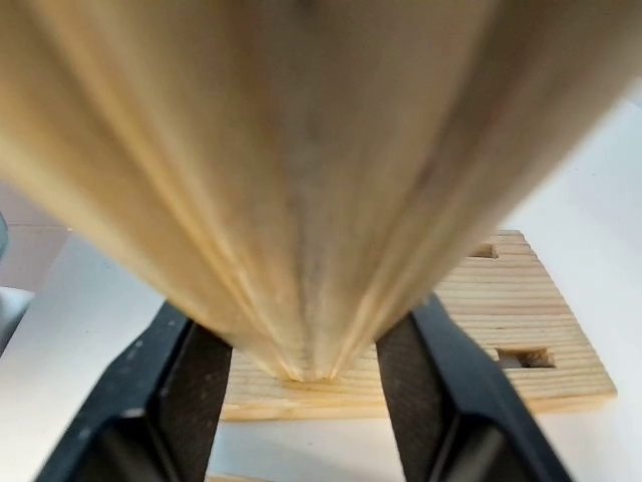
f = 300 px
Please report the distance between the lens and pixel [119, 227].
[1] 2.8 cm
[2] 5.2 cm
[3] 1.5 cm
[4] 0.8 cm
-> [2] 5.2 cm
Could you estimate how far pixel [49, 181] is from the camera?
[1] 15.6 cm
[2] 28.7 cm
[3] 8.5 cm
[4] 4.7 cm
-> [4] 4.7 cm
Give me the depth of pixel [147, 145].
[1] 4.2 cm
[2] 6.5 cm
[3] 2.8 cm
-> [1] 4.2 cm
